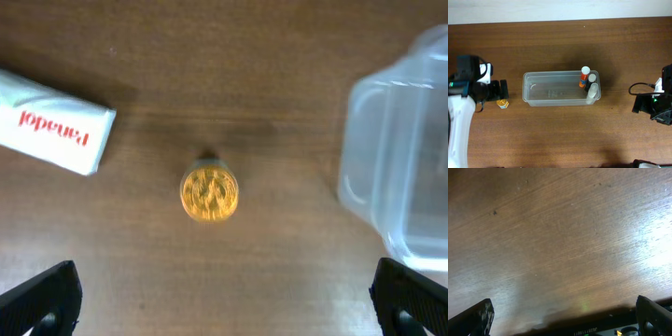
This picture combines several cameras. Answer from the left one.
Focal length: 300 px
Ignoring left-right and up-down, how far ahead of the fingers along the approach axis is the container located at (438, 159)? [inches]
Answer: ~7 inches
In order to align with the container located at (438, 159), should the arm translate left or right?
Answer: right
